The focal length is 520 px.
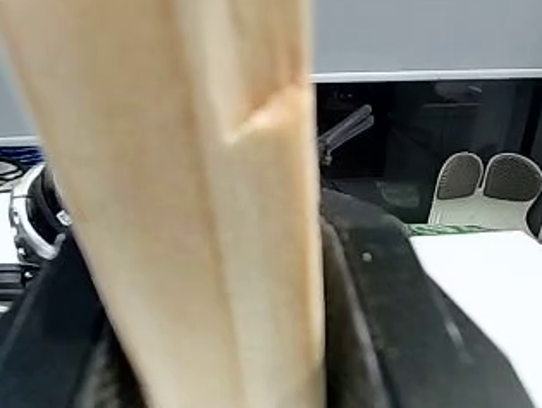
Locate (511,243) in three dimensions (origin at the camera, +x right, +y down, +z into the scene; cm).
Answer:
(33.4, 5.3, 75.9)

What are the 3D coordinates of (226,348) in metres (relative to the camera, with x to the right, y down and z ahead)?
(-0.005, 0.017, 0.063)

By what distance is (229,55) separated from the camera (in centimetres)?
5.2

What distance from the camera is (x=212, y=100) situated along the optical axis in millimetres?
53

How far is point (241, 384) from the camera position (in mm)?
66

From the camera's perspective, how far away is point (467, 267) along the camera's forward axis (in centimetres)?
69.7

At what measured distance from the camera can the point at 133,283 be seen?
0.196 ft

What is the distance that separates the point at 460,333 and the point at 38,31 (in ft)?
0.18

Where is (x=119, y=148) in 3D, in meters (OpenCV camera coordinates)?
(-0.016, -0.006, 0.055)

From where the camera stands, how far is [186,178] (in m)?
0.06

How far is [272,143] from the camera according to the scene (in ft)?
0.19

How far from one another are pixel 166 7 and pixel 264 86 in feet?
0.04

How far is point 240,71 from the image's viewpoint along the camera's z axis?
53mm

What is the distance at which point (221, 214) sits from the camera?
0.06m
